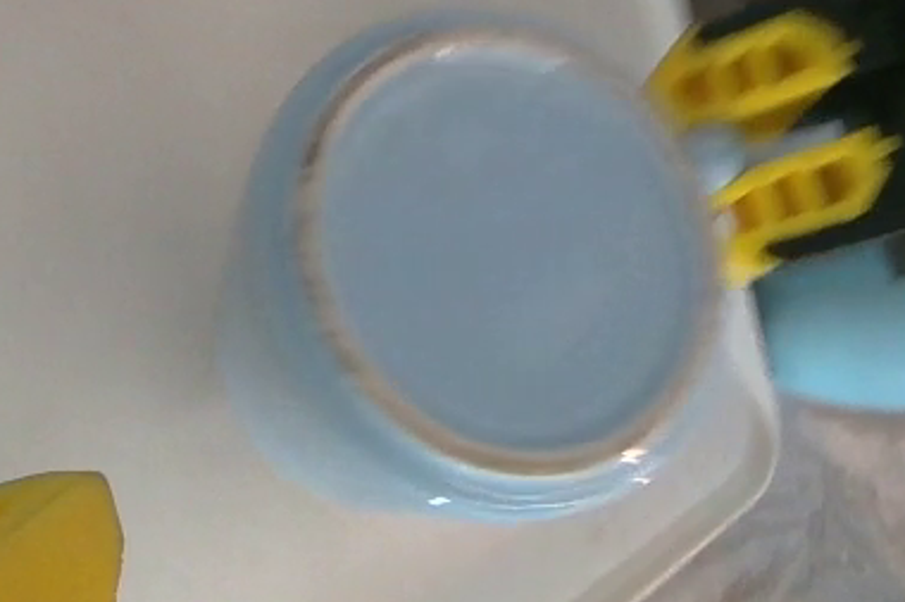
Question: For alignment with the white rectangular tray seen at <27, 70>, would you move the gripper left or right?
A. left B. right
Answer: A.

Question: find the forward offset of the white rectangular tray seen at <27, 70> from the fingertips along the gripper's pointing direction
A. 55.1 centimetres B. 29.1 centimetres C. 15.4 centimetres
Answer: C.

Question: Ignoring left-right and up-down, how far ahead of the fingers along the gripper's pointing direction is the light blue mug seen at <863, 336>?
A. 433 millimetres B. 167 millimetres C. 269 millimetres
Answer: C.

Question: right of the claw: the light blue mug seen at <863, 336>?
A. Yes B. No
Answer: A.

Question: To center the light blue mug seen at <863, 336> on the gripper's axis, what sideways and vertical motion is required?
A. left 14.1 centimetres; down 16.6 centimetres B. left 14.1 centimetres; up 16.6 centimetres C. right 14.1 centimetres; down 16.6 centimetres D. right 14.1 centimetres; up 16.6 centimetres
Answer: C.

